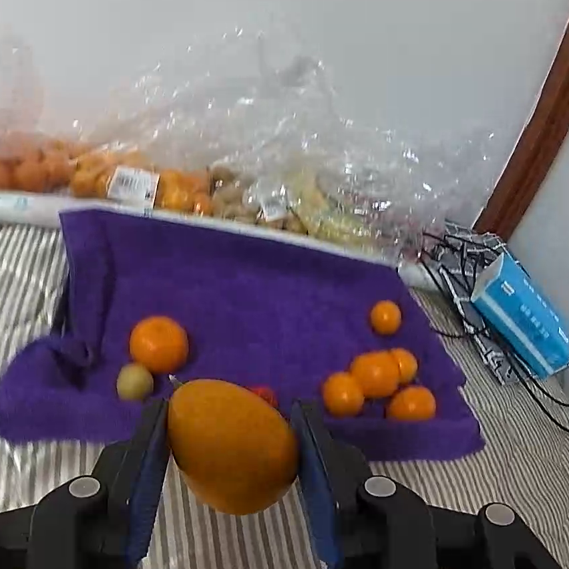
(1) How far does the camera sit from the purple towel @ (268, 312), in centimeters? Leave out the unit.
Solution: 37.3
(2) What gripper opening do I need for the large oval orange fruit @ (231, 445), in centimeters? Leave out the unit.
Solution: 3.1
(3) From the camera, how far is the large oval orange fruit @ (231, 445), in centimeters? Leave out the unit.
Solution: 9.8
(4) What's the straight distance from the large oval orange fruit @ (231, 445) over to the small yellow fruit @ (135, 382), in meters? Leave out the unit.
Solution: 0.170
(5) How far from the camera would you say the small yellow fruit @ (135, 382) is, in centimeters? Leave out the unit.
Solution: 25.6
